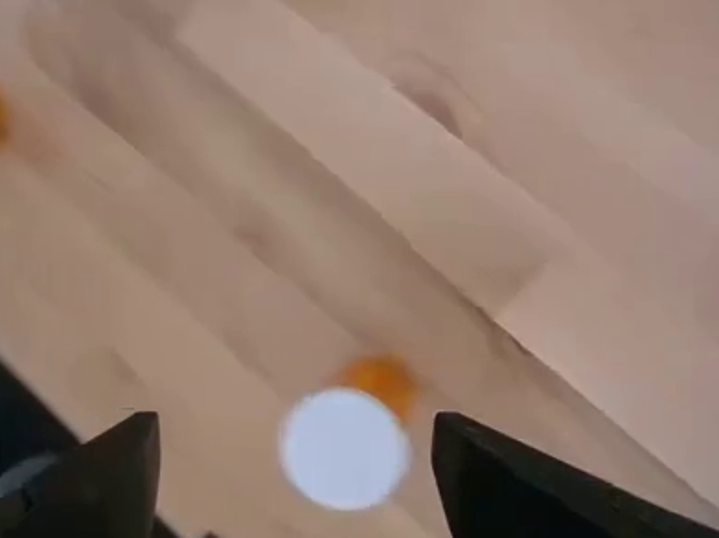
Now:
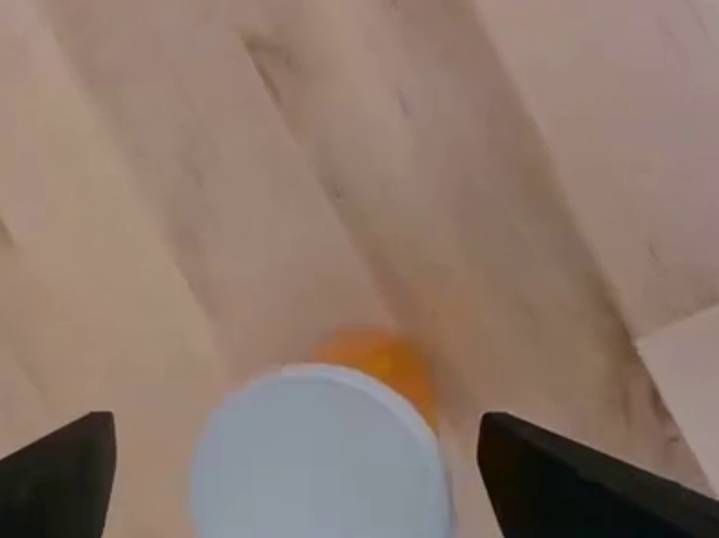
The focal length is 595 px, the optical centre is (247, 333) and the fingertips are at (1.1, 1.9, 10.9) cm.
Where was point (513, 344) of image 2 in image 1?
[434, 341]
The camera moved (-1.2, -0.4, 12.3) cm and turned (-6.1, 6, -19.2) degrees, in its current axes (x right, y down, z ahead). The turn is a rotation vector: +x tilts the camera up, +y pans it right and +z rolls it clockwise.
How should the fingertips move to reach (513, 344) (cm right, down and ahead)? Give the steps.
Match in image 1: (434, 341)
Lens distortion: small
Without the rotation = (434, 341) rotated by (6.1, -6, 19.2) degrees = (366, 329)
Disparity in x = 366 - 513 = -147 px
Pixels from centre = 366 - 247 = 119 px
Depth = (focal length * move right - pixels from centre * move ahead) / disparity = (595 * (-1.2) - 119 * 12.3) / (-147) = (-714 - 1463.7) / (-147) = -2177.7 / (-147) = 14.8 cm
Right of the camera = (x - centre x) * depth / focal length = (513 - 247) * 14.8 / 595 = 6.6 cm
Down from the camera = (y - centre y) * depth / focal length = (344 - 333) * 14.8 / 595 = 0.3 cm
From the fingertips = (right, down, depth) - fingertips = (6.6, 0.3, 14.8) - (1.1, 1.9, 10.9) = (5.5, -1.6, 3.9) cm
Is that point where the fingertips would close? no
